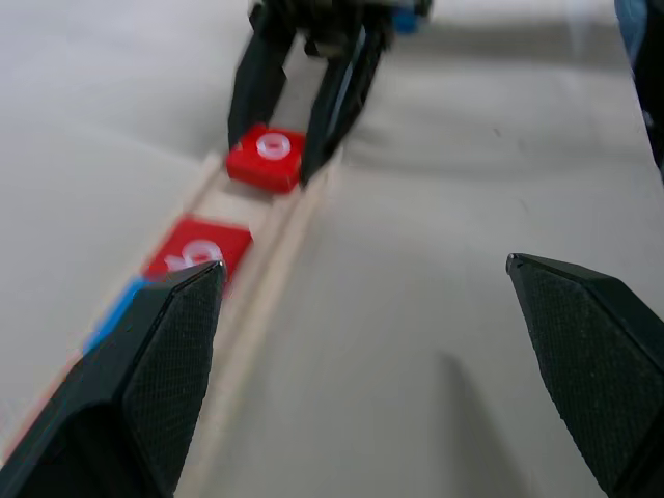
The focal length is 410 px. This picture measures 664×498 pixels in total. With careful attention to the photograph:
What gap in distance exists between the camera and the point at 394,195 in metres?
0.178

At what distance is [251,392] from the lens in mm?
123

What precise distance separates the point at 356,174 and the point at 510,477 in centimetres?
13.1

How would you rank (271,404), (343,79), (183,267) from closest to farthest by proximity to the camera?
(271,404) < (183,267) < (343,79)

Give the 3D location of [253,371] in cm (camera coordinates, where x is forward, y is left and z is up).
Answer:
(12.7, 2.5, -3.8)

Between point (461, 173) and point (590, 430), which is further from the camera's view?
point (461, 173)

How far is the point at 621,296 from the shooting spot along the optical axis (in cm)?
7.1

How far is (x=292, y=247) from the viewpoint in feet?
0.522

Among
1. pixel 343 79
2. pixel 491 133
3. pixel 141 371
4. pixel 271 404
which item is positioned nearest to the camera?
pixel 141 371

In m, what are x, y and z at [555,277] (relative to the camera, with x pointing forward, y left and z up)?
(0.082, -0.045, -0.005)

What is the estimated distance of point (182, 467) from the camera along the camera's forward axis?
73mm

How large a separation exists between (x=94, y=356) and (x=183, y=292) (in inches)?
0.78

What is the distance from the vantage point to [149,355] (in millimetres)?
63

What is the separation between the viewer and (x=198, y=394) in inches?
3.24

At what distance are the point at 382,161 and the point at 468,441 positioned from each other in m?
0.126

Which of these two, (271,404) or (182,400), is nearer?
(182,400)

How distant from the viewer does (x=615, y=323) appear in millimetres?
66

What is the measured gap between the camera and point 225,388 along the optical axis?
123 millimetres

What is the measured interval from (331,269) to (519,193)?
9.0 centimetres

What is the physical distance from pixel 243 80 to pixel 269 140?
3.4 cm

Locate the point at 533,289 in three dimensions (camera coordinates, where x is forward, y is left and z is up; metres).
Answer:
(0.092, -0.045, -0.009)

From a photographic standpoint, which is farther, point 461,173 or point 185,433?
point 461,173

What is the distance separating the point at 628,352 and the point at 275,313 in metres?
0.103
